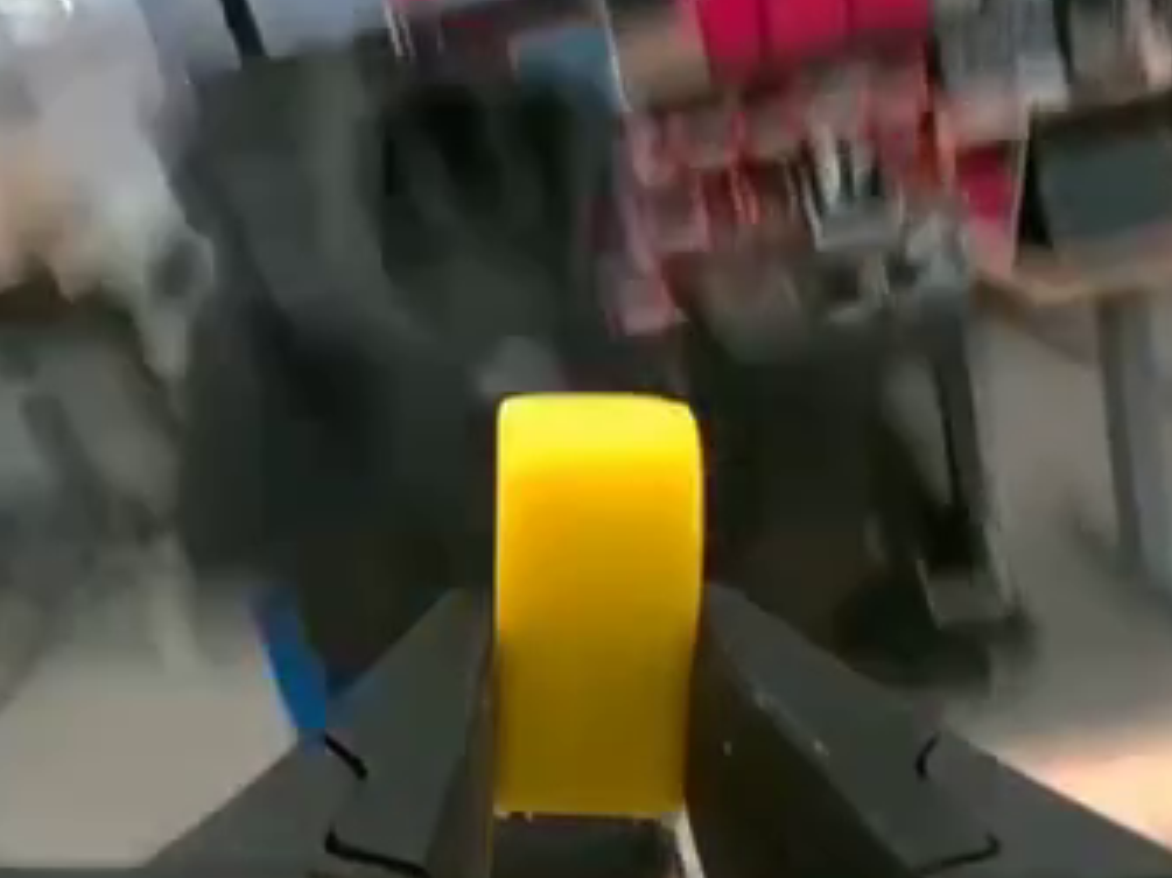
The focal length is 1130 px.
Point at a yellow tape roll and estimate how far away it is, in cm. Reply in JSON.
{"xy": [599, 484], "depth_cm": 9.9}
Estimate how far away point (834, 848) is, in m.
0.067
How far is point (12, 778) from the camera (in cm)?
280.9
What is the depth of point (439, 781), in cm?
6.7
